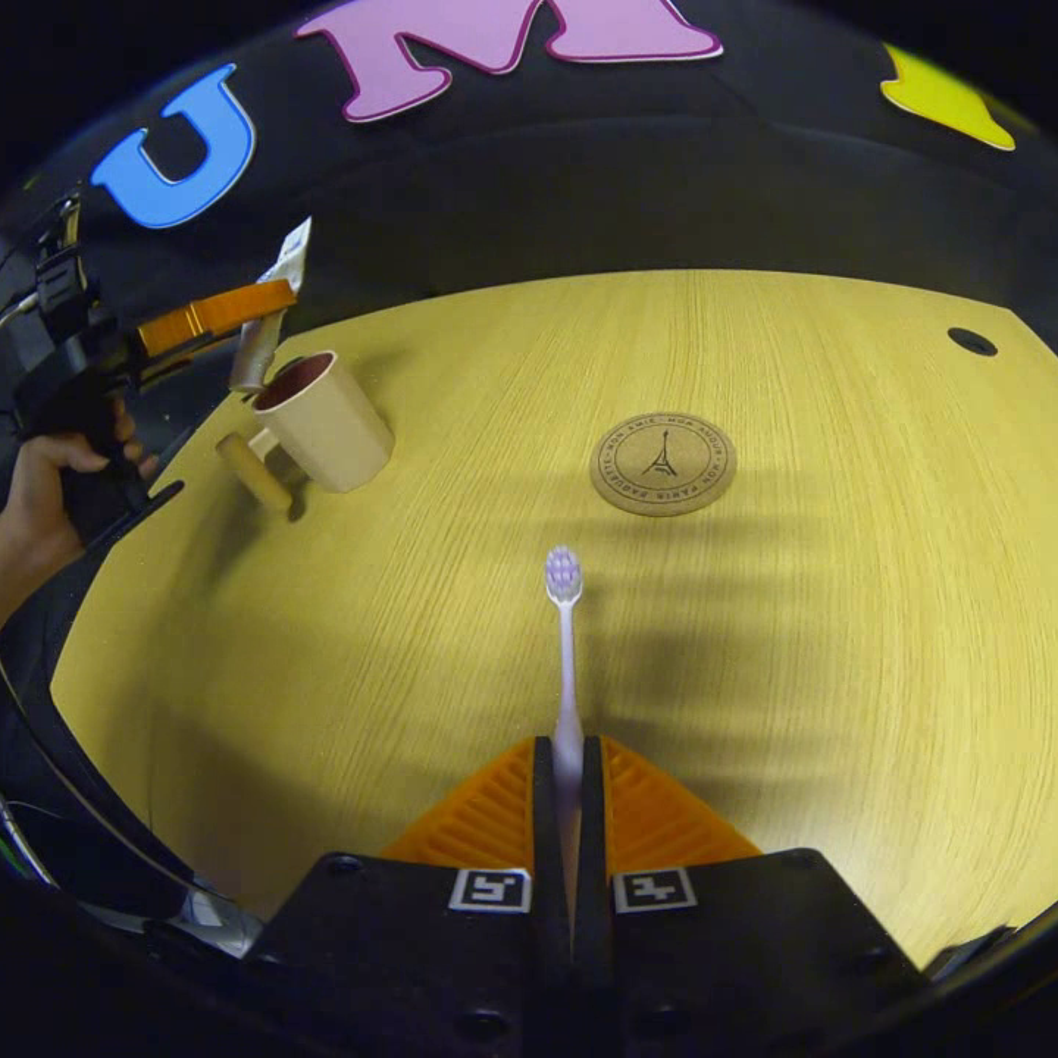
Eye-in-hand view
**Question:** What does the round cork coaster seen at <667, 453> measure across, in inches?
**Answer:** 4 in

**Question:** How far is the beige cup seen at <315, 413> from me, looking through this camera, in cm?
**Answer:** 29 cm

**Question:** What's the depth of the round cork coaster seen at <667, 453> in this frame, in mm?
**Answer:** 297 mm

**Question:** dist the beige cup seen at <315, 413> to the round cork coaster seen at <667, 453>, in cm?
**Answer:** 24 cm

